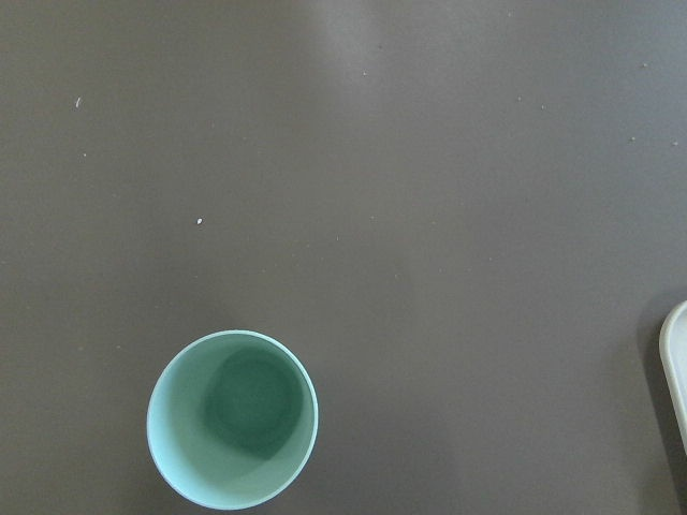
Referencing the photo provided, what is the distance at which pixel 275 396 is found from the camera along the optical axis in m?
0.30

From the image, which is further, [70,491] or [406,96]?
[406,96]

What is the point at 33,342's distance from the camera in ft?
0.98

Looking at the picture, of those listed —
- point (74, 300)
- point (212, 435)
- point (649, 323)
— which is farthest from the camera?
point (649, 323)

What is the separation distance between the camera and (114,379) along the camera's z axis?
0.30 m

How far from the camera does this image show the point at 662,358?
1.042 feet

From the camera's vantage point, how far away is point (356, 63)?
346 millimetres

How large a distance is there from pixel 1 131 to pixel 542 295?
1.201ft

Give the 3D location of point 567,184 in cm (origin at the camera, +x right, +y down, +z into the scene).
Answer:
(15.3, -5.2, 34.1)

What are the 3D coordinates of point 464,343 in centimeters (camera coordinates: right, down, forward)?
(7.6, 5.3, 31.7)

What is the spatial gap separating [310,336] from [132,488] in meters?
0.13

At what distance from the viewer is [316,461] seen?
29.8 centimetres

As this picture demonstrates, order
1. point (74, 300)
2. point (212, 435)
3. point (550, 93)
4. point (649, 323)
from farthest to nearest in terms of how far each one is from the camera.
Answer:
point (550, 93)
point (649, 323)
point (74, 300)
point (212, 435)

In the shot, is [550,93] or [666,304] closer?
[666,304]

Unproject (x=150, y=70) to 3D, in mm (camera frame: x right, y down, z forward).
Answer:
(-129, -128, 334)

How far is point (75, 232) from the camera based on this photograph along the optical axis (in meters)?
0.31

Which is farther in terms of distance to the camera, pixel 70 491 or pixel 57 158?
pixel 57 158

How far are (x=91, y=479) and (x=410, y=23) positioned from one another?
35.9 cm

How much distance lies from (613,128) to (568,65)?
5.5 centimetres

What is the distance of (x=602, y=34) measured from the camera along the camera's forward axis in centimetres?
36.4

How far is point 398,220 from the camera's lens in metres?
0.33

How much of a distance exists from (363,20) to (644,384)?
12.16 inches

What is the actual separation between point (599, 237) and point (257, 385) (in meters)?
0.24
